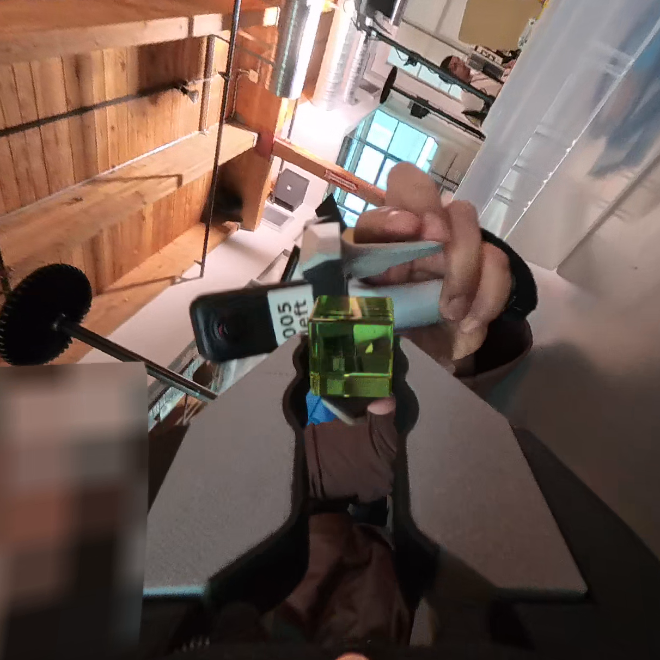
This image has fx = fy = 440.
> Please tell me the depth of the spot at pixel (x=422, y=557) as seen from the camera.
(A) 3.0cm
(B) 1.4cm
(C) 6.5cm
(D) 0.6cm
C
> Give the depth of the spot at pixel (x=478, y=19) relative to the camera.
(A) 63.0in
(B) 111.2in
A
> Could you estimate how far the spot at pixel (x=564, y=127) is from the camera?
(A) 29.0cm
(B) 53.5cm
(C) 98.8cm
A
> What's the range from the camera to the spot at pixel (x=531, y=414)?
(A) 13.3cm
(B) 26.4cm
B
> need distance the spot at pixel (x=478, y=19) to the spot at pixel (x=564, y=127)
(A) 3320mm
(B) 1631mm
B
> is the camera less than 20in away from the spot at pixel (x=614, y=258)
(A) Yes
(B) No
A
